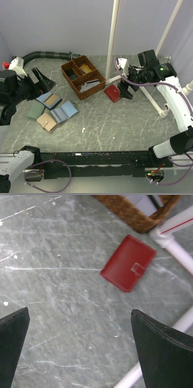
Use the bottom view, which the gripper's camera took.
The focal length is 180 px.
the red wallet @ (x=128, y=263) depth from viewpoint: 14.4 in
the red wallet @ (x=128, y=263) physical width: 4.2 in
